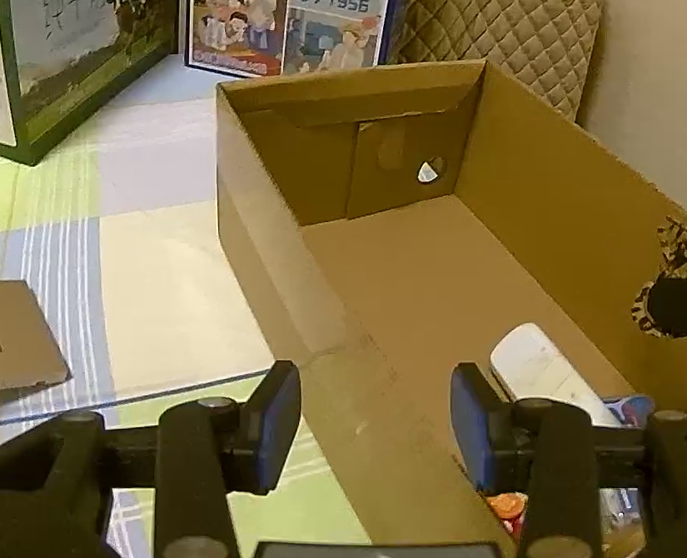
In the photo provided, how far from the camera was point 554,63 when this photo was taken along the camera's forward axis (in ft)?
2.647

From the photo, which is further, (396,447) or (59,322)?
(59,322)

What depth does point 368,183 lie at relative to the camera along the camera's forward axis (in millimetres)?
471

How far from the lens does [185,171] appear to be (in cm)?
51.4

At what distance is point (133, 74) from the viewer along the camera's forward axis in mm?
613

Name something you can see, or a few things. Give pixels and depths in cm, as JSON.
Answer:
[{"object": "open cardboard box", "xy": [261, 186], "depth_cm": 31.0}]

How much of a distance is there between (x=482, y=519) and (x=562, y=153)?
0.289 metres

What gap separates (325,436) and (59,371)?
163 mm

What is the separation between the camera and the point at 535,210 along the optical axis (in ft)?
1.445

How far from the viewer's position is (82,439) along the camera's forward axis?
0.289ft

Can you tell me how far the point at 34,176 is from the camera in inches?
18.97

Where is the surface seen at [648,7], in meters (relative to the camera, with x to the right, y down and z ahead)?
(0.452, -0.399, 0.781)

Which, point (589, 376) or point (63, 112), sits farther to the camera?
point (63, 112)

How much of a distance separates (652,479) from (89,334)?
36.1cm

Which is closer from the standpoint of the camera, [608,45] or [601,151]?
[601,151]

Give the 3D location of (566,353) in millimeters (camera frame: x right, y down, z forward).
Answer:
(153, 53, 410)

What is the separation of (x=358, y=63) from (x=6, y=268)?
1.263 ft

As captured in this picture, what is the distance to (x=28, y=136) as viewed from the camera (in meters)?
0.473
